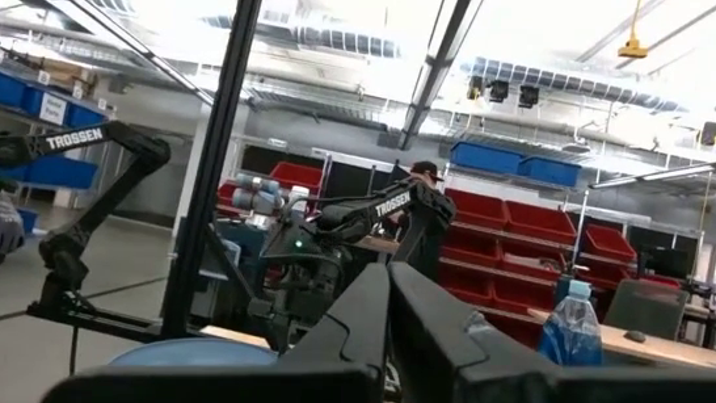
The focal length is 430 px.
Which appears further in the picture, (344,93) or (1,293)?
(344,93)

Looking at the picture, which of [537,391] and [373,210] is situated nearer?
[537,391]

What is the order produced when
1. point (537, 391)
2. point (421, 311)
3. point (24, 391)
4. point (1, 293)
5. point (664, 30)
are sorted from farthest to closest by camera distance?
point (664, 30), point (1, 293), point (24, 391), point (421, 311), point (537, 391)

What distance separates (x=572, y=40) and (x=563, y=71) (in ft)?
0.884

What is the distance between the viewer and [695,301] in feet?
10.523

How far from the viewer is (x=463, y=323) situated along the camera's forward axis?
0.237 feet

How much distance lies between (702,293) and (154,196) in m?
5.461

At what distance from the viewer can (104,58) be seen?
189.65 inches

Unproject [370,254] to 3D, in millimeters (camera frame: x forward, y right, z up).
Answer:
(2725, 77, -337)

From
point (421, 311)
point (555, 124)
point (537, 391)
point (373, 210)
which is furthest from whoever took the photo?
point (555, 124)

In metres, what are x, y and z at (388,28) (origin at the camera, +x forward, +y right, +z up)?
(3.894, 0.279, 1.585)

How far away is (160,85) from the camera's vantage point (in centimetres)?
515.7

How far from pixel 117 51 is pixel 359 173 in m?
3.234

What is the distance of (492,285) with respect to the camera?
11.560ft

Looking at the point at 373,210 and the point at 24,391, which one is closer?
the point at 373,210

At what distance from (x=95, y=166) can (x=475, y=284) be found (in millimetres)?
3882

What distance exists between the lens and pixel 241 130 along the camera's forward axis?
5165 mm

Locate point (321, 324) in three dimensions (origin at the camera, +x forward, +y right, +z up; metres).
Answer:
(0.069, -0.006, -0.020)

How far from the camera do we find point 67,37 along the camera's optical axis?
4.643 m

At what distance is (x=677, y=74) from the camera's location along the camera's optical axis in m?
3.998

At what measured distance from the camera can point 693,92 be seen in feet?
12.781

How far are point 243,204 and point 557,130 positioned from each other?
12.152 feet

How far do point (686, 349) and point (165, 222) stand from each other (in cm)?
501.1
